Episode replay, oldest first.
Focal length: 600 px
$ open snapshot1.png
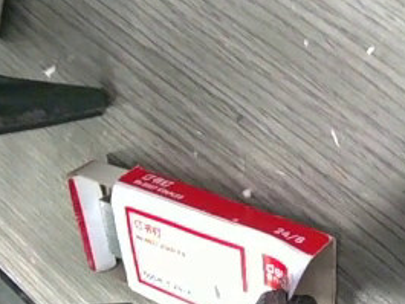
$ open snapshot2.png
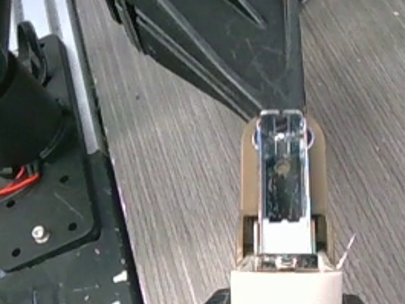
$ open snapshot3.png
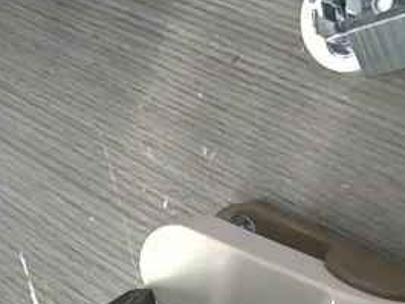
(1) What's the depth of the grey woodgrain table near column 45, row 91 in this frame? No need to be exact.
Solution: approx. 22 cm
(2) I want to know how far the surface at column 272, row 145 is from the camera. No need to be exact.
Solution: approx. 17 cm
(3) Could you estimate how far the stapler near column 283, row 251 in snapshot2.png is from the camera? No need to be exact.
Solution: approx. 16 cm
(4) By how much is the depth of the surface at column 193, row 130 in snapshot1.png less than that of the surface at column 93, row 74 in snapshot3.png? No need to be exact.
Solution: 5 cm
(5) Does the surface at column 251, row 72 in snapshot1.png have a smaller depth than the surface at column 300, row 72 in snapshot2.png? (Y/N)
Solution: Y
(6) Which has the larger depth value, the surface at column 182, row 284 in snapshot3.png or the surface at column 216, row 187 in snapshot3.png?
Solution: the surface at column 216, row 187 in snapshot3.png
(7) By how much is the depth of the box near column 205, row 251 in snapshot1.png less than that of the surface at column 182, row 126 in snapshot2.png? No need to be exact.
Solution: 26 cm
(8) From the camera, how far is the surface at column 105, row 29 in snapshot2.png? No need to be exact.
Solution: approx. 51 cm
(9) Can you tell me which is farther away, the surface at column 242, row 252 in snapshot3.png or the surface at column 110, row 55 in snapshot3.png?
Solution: the surface at column 110, row 55 in snapshot3.png
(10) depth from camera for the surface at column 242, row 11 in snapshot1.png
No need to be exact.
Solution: approx. 14 cm
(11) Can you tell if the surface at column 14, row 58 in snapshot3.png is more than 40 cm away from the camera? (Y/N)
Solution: N
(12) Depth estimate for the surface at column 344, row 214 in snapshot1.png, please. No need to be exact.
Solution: approx. 14 cm
